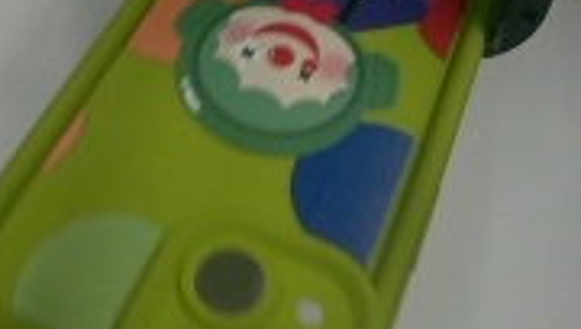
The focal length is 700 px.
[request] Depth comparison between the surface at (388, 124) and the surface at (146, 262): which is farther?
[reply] The surface at (388, 124)
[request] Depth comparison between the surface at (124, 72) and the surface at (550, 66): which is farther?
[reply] The surface at (550, 66)
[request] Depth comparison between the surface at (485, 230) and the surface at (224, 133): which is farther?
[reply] The surface at (485, 230)
